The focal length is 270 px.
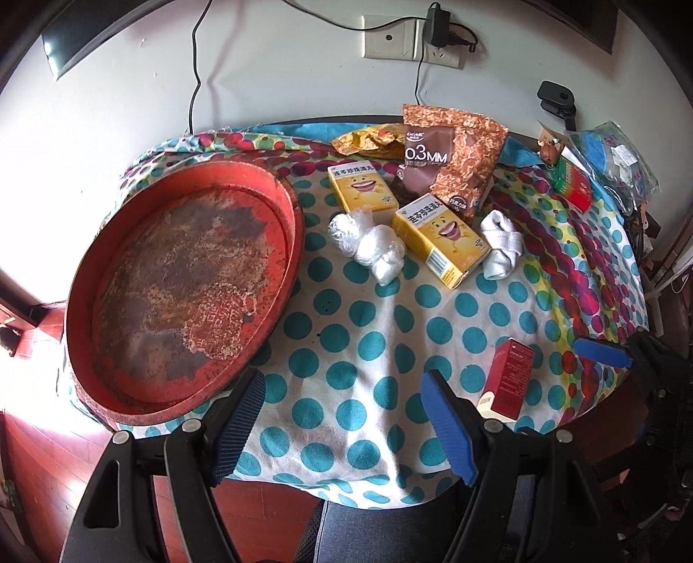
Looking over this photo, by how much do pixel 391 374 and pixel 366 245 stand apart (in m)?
0.105

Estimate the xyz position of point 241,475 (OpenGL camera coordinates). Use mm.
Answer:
(-81, -143, -171)

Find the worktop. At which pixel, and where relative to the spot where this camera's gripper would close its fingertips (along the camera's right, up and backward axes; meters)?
(347, 347), offset (0.004, -0.004, -0.084)

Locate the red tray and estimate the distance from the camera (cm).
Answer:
(182, 277), 25.0 cm

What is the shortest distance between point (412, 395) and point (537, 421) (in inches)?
5.01

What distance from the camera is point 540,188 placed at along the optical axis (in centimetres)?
30.3

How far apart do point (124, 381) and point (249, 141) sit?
14.41 inches

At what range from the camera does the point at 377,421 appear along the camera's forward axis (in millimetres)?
172

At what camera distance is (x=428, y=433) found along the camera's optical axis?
0.180 metres

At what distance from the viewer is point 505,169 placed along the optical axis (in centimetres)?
32.6

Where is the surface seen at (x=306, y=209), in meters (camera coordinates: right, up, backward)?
(-0.040, 0.100, -0.283)

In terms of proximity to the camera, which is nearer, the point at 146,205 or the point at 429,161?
the point at 429,161

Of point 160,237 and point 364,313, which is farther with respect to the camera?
point 160,237

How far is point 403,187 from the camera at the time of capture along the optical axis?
27.4cm

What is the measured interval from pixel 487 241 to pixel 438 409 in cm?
19.9

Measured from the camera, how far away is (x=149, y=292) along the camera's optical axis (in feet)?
0.800

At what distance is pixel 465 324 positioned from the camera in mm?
219

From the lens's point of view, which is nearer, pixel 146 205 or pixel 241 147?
pixel 146 205

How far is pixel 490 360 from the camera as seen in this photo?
20.3 centimetres
